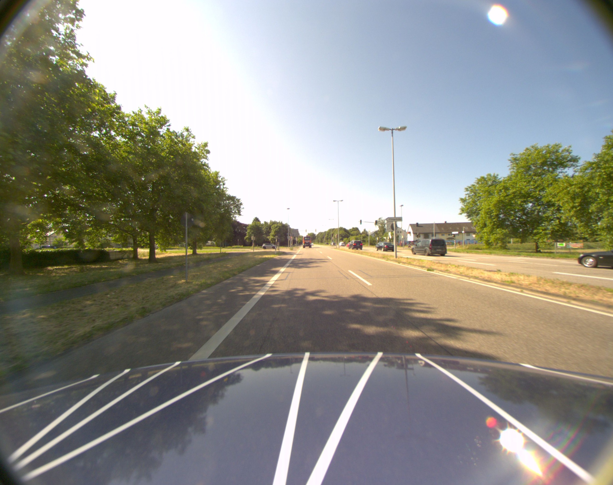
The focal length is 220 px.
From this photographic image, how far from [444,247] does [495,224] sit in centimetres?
2173

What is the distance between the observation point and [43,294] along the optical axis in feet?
26.7

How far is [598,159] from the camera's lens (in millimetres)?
21682

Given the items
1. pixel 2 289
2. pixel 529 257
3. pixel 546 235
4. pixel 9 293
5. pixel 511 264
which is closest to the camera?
pixel 9 293

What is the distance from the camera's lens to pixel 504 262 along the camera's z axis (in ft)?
50.3

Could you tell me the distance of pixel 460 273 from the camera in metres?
9.48

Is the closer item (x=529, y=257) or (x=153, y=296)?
(x=153, y=296)

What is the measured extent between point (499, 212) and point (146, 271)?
4382 cm

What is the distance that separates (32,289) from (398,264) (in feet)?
61.4

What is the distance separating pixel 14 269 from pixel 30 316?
76.3 ft

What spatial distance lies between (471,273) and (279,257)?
59.7 ft

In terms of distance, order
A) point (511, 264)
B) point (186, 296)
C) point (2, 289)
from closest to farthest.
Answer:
point (186, 296) < point (2, 289) < point (511, 264)

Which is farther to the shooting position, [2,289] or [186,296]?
[2,289]

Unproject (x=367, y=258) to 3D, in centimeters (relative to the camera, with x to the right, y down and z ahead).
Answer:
(535, 124, 1925)

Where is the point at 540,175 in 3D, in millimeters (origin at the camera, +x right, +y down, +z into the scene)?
(35143, -10474, 32425)

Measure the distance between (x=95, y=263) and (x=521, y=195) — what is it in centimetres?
5680

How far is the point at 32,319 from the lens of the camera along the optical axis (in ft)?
17.1

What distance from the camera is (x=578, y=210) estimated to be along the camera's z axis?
24830 mm

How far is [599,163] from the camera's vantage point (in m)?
21.5

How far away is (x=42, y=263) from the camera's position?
20809 millimetres

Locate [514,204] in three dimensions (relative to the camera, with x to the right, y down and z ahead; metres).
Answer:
(30.14, -5.80, 31.42)

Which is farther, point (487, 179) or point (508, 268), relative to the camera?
point (487, 179)

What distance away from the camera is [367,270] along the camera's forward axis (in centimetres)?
1217
